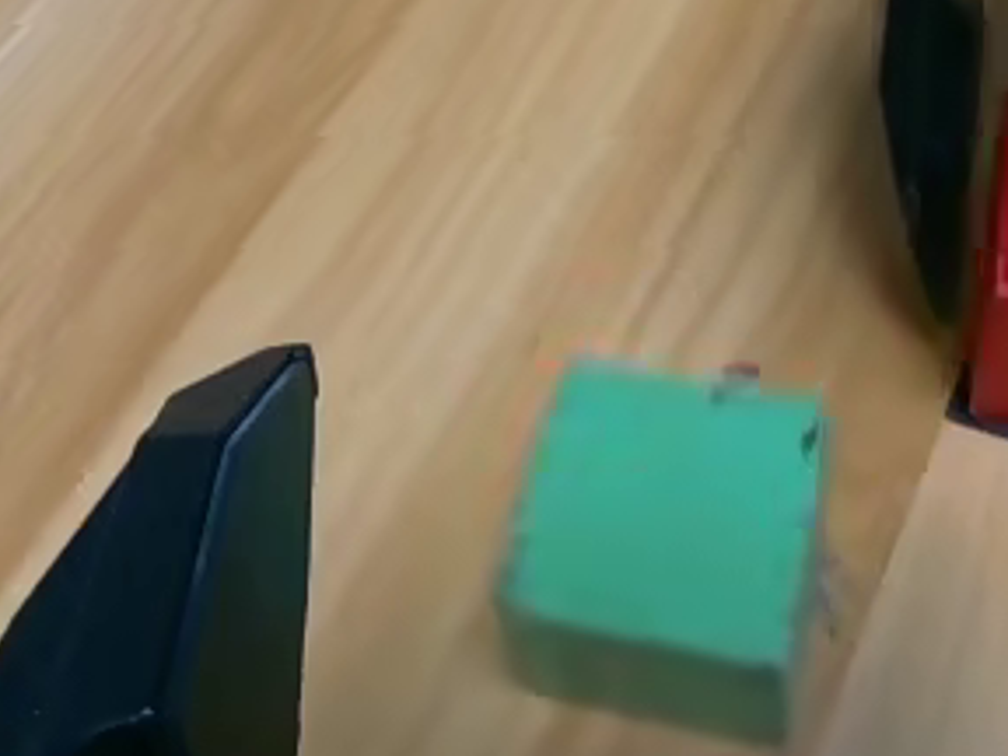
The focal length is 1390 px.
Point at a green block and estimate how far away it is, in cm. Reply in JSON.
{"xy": [666, 547], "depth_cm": 18.9}
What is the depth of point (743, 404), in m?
0.198
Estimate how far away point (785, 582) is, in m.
0.184
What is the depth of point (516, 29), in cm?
30.0
